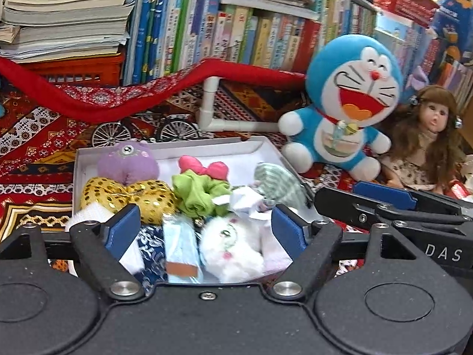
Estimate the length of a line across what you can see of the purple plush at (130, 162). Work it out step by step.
Actual span ≈ 8.0 cm
Opposite edges: (96, 168), (155, 158)
Apparent span = √((155 - 96)² + (168 - 158)²) = 60 px
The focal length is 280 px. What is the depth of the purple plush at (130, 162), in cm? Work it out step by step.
Depth = focal length · actual span / apparent span = 280 · 8.0 / 60 = 37.3 cm
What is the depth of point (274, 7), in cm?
45.3
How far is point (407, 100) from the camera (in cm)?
49.5
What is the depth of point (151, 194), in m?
0.304
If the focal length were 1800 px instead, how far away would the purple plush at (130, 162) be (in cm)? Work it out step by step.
Depth = focal length · actual span / apparent span = 1800 · 8.0 / 60 = 240.0 cm
